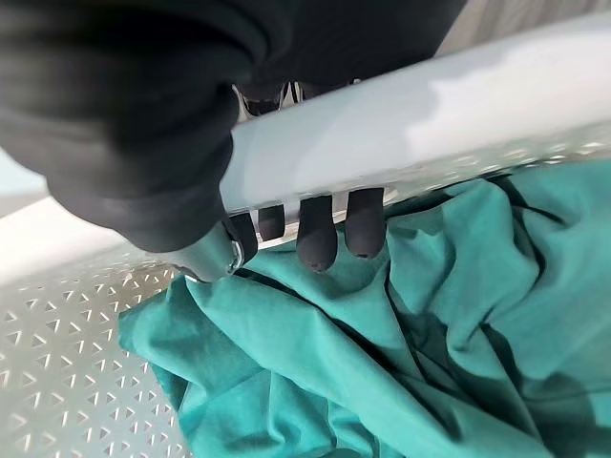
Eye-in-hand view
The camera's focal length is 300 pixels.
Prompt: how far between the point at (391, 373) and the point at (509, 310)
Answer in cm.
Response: Roughly 5.7 cm

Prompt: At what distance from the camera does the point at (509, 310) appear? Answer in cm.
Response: Roughly 12.9 cm

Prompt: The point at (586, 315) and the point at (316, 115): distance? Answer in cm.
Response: Roughly 13.8 cm

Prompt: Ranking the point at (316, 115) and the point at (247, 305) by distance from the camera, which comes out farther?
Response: The point at (247, 305)

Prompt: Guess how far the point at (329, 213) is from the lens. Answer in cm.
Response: Roughly 10.2 cm

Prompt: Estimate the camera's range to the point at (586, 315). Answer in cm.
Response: Roughly 11.9 cm

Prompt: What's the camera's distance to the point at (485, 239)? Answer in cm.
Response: Roughly 12.7 cm

